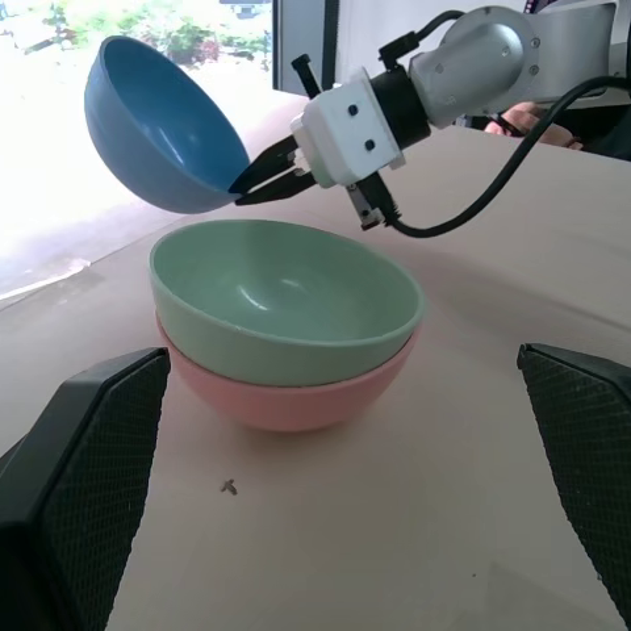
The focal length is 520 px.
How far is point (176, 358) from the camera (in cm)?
22.6
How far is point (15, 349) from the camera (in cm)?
30.4
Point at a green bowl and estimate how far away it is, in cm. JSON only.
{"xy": [270, 303], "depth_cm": 31.1}
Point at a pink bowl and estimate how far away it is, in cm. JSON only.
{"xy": [270, 408], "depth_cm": 21.5}
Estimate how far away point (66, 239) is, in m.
0.410
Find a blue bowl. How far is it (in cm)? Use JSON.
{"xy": [203, 150], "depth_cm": 38.8}
